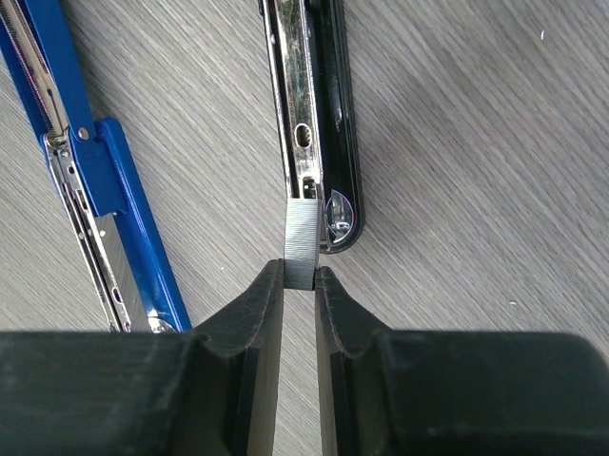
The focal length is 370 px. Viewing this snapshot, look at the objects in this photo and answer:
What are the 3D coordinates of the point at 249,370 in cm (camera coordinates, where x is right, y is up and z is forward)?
(-0.9, -2.4, 6.1)

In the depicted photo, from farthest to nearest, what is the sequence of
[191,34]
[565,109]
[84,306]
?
[84,306], [191,34], [565,109]

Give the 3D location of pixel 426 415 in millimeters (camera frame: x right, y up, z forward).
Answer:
(10, -15, 30)

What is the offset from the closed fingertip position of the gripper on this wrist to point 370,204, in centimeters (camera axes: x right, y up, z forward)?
(3.4, 2.9, 3.1)

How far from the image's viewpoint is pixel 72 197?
0.621ft

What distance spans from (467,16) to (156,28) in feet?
0.454

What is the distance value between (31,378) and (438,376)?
1.36 inches

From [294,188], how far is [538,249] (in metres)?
0.116

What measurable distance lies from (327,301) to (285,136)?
0.221ft

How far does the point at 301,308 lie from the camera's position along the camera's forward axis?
0.692 feet

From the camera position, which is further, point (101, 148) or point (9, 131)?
point (9, 131)

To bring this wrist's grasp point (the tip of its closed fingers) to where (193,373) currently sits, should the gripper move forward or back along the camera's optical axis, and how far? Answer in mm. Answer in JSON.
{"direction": "back", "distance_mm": 108}

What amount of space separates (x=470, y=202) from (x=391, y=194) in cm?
3.5

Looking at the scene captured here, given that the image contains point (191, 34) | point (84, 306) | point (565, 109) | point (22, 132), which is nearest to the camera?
point (565, 109)

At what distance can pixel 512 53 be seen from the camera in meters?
0.145

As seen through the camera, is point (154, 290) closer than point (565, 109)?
No

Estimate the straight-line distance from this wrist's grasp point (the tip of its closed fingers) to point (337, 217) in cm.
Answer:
3.7

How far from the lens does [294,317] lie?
8.43 inches

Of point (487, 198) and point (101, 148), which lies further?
point (101, 148)

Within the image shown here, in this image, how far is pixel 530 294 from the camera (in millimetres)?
176

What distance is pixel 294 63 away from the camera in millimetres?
133

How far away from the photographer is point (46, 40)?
0.547ft

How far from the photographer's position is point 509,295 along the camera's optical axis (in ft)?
0.587

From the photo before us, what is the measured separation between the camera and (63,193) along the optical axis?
0.613ft

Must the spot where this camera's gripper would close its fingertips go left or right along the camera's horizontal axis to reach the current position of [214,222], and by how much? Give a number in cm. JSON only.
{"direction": "left", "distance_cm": 4.7}

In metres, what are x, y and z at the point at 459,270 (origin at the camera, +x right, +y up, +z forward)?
(0.074, -0.021, 0.181)

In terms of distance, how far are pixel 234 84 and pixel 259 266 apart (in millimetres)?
96
